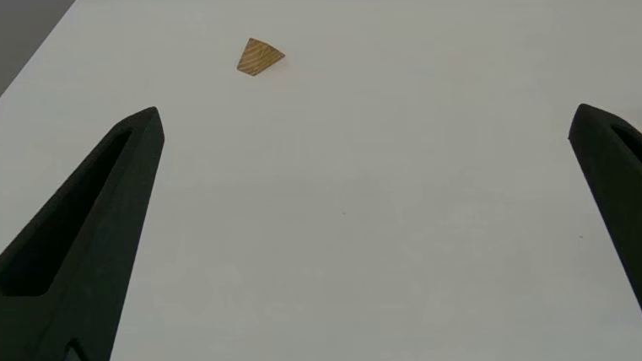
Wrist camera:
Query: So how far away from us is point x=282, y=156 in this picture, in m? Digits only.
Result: 0.438
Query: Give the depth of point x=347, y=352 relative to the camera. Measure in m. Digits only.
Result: 0.312
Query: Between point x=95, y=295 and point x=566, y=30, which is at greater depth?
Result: point x=566, y=30
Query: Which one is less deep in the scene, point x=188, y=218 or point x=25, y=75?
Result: point x=188, y=218
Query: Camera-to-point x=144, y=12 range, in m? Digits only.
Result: 0.643
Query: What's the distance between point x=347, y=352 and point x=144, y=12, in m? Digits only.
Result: 0.499
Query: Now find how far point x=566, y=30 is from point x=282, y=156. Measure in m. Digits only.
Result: 0.352
